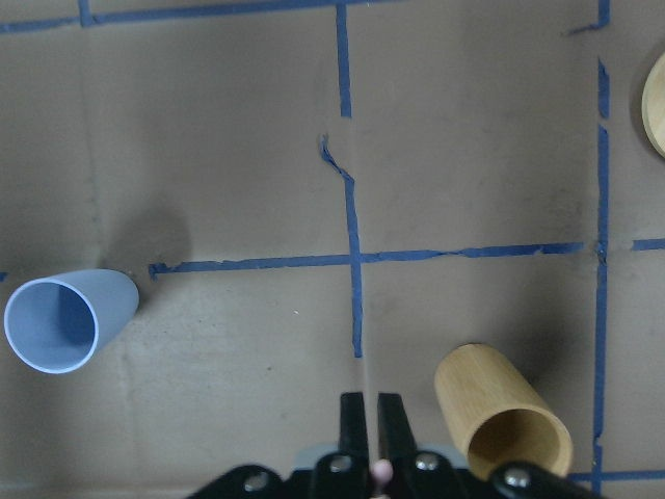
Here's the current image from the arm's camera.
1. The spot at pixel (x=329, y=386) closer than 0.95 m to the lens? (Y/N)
Y.
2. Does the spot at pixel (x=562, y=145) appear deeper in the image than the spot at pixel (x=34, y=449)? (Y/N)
N.
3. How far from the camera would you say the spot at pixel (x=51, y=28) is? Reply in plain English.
The range from the camera to the spot at pixel (x=51, y=28) is 0.450 m.
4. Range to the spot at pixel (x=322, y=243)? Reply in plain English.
The distance between the lens and the spot at pixel (x=322, y=243) is 0.468 m.
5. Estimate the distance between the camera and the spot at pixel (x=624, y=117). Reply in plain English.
The camera is separated from the spot at pixel (x=624, y=117) by 0.437 m.
